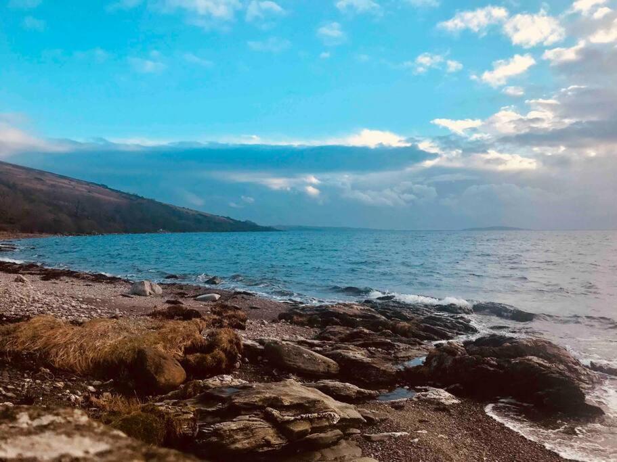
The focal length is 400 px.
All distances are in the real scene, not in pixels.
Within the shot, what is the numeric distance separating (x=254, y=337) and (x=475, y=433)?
9.37 m

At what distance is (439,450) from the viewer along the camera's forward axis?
8992mm

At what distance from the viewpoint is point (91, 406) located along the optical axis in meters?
8.96

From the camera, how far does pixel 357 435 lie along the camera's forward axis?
9.05 meters

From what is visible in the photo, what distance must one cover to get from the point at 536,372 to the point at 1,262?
61.7 metres

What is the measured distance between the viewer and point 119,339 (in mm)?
12156

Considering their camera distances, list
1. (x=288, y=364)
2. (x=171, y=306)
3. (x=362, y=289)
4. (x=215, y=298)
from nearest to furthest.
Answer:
(x=288, y=364)
(x=171, y=306)
(x=215, y=298)
(x=362, y=289)

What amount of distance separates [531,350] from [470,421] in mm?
6876

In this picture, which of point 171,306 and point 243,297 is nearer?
point 171,306

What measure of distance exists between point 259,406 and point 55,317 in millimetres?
11921

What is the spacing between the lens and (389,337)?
67.6 feet

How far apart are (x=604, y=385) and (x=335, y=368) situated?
10.4 m

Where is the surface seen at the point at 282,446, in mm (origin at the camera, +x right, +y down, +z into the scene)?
(-499, 4191, 7773)

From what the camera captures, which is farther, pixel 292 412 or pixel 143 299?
pixel 143 299

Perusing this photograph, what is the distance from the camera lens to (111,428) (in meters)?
2.54

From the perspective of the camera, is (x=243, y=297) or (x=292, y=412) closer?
(x=292, y=412)

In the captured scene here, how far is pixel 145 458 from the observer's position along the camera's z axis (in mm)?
2115

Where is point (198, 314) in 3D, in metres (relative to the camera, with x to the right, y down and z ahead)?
(-6.25, 4.71, 22.67)

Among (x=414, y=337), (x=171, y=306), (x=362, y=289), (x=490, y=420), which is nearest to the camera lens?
(x=490, y=420)

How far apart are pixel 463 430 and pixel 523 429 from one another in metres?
1.93

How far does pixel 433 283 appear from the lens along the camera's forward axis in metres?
45.9

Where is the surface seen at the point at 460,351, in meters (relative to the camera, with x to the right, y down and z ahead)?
(6.03, 4.79, 15.94)

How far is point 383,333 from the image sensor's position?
21.4 m
